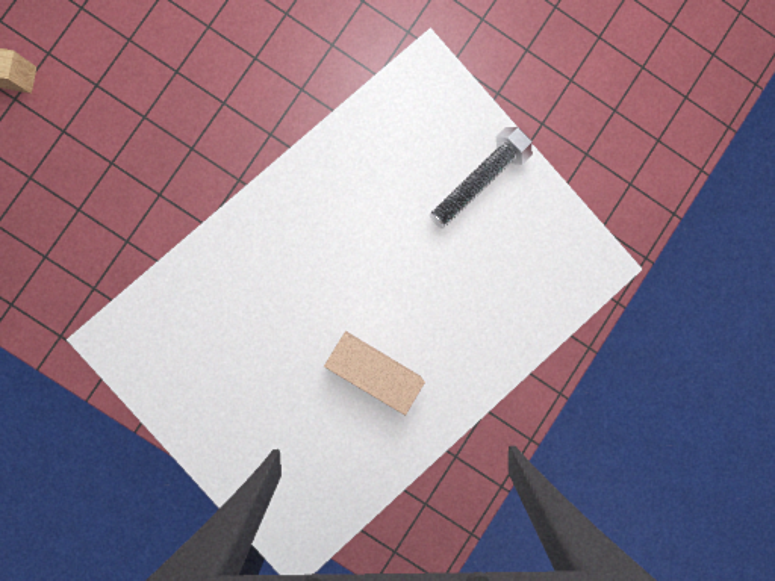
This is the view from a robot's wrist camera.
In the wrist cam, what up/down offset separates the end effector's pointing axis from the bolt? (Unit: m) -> 0.144 m up
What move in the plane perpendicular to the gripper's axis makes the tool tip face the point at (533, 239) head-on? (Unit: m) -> 0.135 m right and 0.066 m up
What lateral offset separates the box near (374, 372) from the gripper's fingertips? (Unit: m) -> 0.014 m left
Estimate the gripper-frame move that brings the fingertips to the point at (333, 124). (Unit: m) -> 0.054 m left, 0.173 m up and 0.289 m forward
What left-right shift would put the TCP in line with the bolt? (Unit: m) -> 0.103 m right
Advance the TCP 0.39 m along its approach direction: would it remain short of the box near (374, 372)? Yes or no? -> no
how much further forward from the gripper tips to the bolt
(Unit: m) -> 0.268 m
